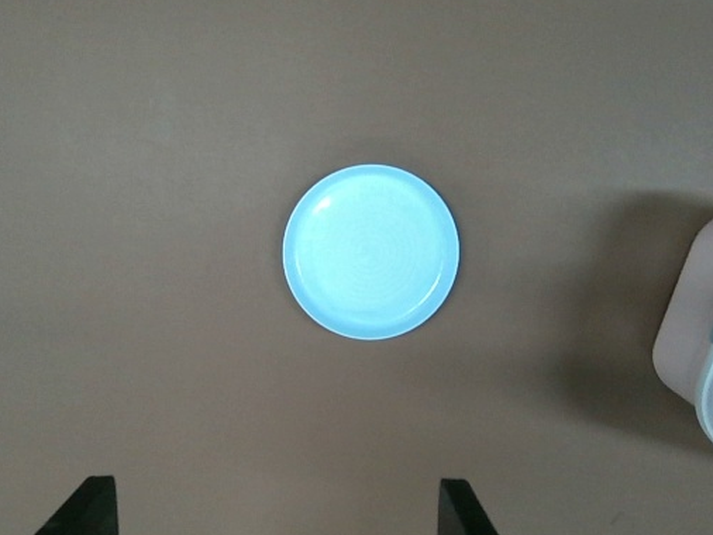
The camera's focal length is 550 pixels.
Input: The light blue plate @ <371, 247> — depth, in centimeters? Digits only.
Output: 58.9
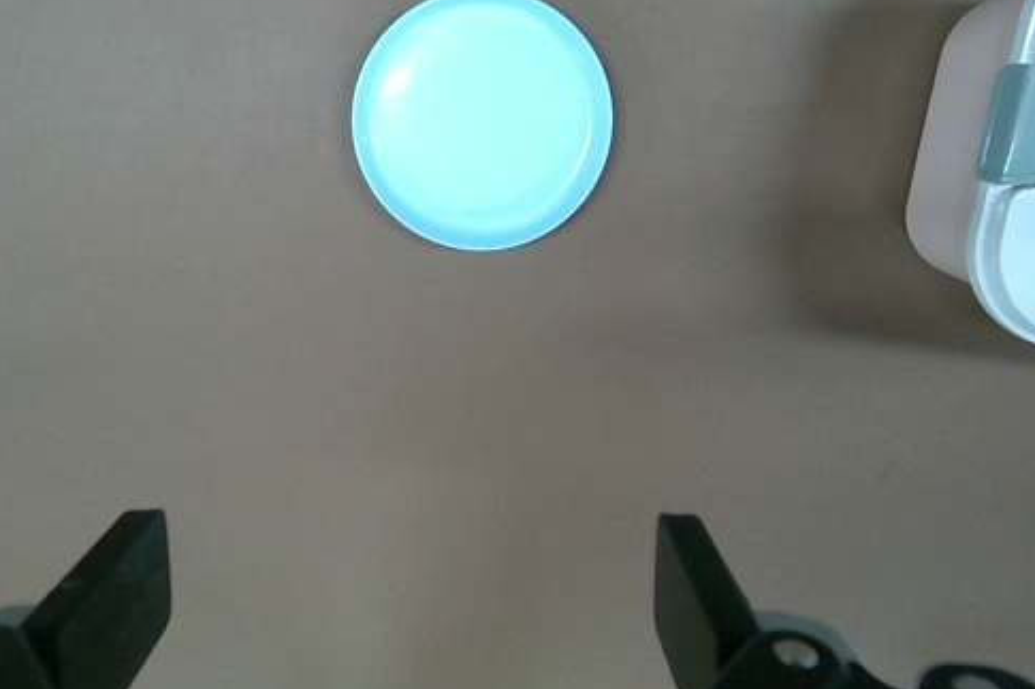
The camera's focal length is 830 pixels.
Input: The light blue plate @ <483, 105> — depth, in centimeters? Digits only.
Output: 59.8
